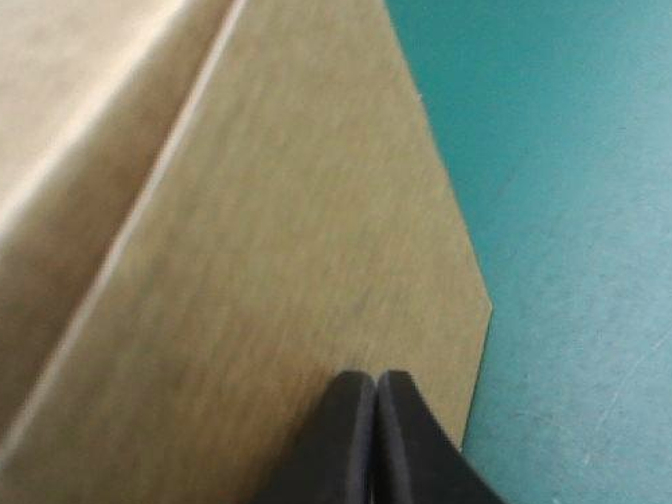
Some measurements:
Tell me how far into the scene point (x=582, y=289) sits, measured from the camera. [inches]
9.3 inches
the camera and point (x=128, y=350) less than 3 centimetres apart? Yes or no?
no
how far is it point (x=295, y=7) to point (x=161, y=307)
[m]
0.040 metres
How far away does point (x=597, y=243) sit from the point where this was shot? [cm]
24.1 centimetres
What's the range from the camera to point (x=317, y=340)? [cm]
11.1 centimetres
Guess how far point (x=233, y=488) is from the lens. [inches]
3.8 inches
